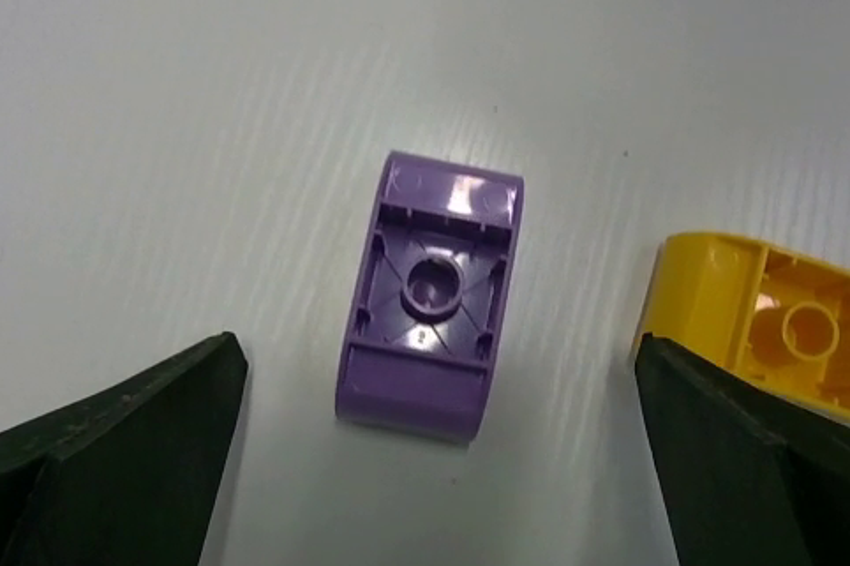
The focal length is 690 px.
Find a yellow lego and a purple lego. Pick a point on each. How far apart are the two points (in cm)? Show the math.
Yellow lego: at (817, 334), depth ≈ 15.2 cm
Purple lego: at (436, 267), depth ≈ 14.8 cm
Gap in the image plane ≈ 8.5 cm
Depth gap = 15.2 - 14.8 = 0.4 cm
Straight-line distance = √(gap in the image plane² + depth gap²) = √(8.5² + 0.4²) = 8.5 cm
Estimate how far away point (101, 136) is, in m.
0.17
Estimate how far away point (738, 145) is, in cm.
17.9
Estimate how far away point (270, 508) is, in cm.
15.4
